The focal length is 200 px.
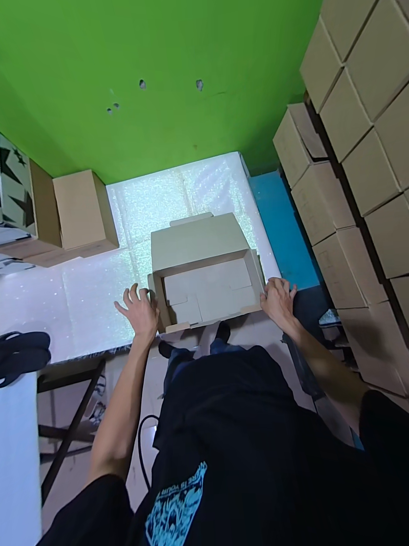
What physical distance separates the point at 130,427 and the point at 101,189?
2.397 ft

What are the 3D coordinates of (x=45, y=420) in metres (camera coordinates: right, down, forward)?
(-1.088, 1.007, 1.365)

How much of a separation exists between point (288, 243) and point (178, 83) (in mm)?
664

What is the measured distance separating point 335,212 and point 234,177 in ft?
1.356

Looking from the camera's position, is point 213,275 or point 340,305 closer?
point 340,305

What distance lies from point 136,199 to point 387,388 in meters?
0.959

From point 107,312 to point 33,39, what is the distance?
0.701 m

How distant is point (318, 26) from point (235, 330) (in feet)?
4.517

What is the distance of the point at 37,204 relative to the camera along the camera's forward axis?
0.604m

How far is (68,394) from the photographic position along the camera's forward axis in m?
1.466

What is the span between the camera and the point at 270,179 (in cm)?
91.2

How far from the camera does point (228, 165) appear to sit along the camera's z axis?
0.798 metres

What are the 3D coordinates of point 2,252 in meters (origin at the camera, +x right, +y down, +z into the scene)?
(-0.604, -0.060, 0.595)

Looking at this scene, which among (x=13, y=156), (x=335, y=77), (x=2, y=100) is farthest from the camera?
(x=13, y=156)

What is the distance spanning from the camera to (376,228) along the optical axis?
1.330ft

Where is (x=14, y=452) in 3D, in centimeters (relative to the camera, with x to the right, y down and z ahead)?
(-65.6, 61.9, 69.0)

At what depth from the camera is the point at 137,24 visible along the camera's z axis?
41.0 cm

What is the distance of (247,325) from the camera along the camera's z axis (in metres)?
1.431

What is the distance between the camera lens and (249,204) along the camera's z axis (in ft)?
2.539

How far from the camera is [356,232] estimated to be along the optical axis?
1.648ft

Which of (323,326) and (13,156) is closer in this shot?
(13,156)

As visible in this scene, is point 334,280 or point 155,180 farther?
point 155,180

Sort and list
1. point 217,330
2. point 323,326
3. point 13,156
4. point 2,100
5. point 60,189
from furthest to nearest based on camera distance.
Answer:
point 217,330 > point 323,326 > point 60,189 > point 13,156 > point 2,100
